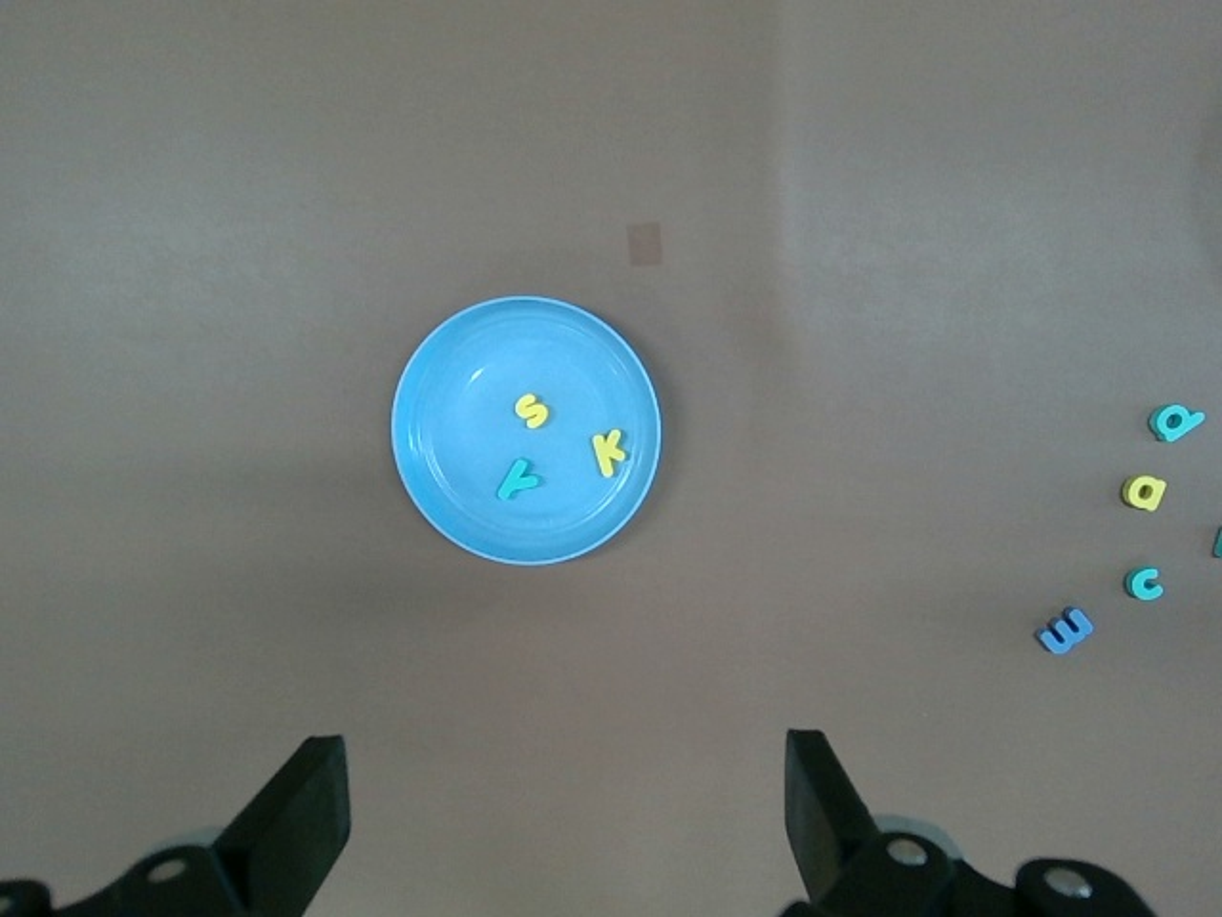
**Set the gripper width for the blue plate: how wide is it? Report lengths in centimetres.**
19.7

